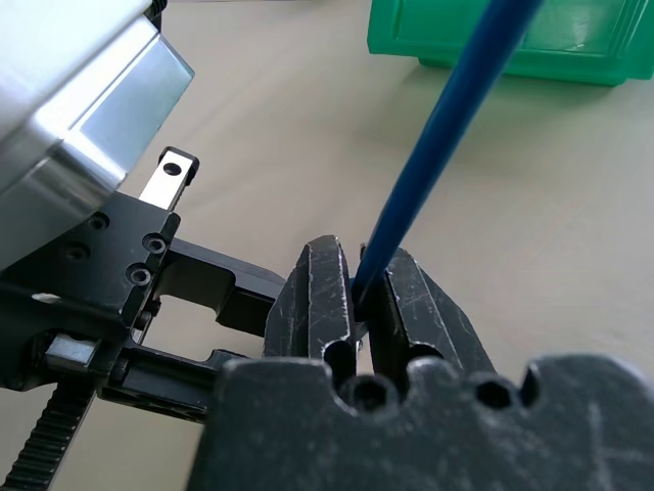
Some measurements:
Q1. Give an estimate of the distance between the surface at (x=331, y=279) and the surface at (x=48, y=232).
1. 2 inches 2. 3 inches
A1. 1.

Q2. Estimate the distance that separates the surface at (x=621, y=85) and the surface at (x=544, y=221).
1. 2 inches 2. 3 inches
A2. 2.

Q3. Out of the surface at (x=351, y=171) and the surface at (x=411, y=268), which one is the farther away?
1. the surface at (x=351, y=171) 2. the surface at (x=411, y=268)
A3. 1.

